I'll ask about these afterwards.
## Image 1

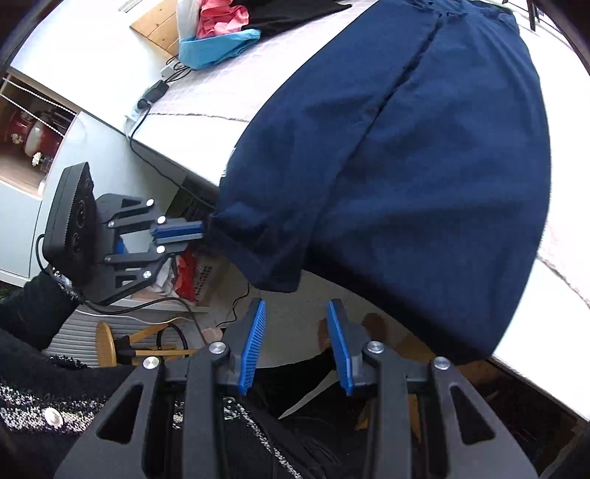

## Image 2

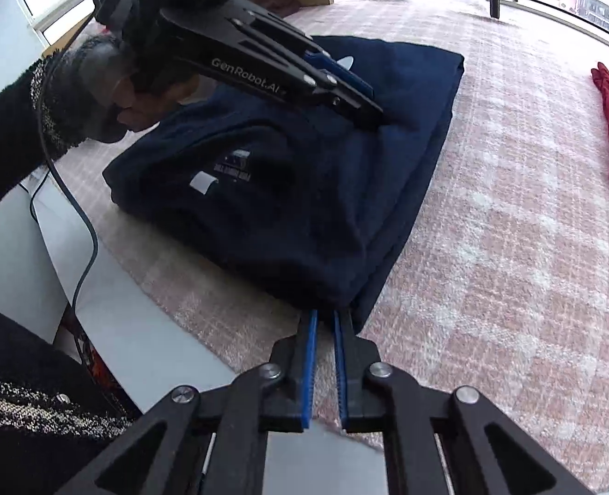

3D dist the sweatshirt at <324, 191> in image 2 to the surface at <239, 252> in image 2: 5.7 cm
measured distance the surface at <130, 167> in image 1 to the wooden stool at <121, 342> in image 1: 87.0 cm
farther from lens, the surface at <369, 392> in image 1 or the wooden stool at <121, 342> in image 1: the wooden stool at <121, 342> in image 1
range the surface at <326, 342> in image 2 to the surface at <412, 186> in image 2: 9.7 cm
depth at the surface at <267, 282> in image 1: 17.4 cm
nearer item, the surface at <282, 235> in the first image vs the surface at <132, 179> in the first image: the surface at <282, 235> in the first image
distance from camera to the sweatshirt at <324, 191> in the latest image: 15.1 cm
